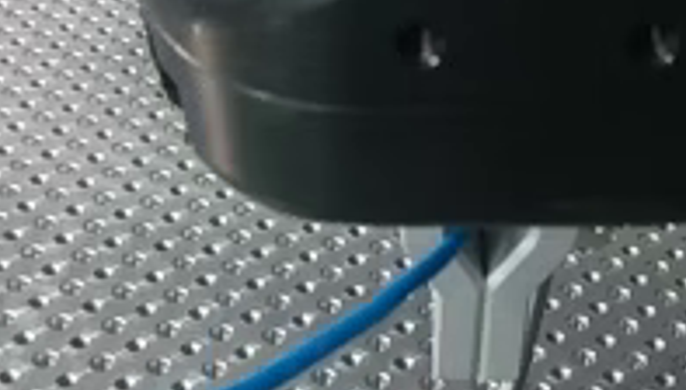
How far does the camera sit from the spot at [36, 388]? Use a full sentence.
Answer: In this image, the depth of the spot at [36, 388] is roughly 37.2 cm.
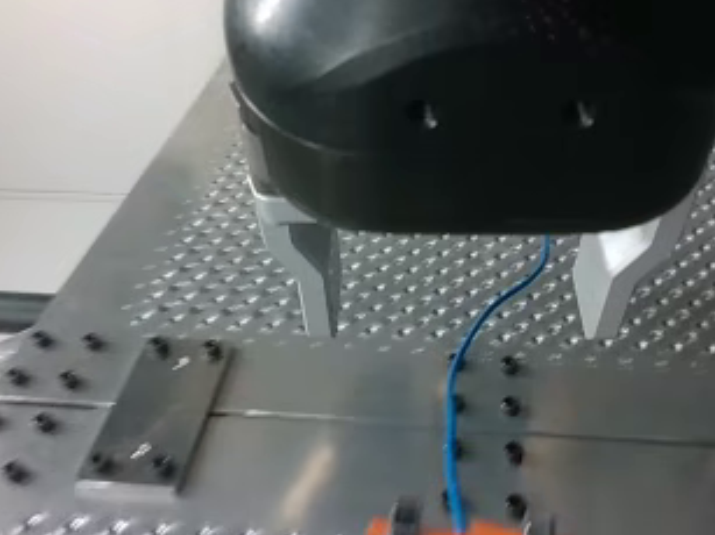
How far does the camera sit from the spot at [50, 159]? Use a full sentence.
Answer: In this image, the depth of the spot at [50, 159] is roughly 176.5 cm.
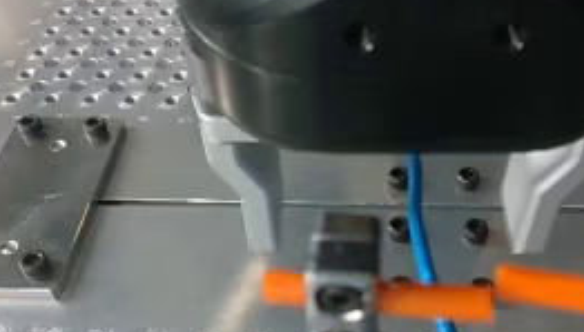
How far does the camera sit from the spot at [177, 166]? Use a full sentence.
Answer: In this image, the depth of the spot at [177, 166] is roughly 31.1 cm.
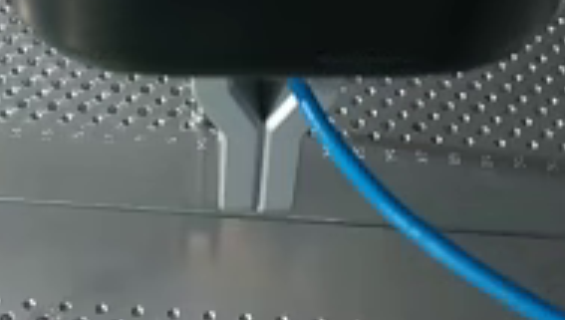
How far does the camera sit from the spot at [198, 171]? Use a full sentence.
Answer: In this image, the depth of the spot at [198, 171] is roughly 56.1 cm.
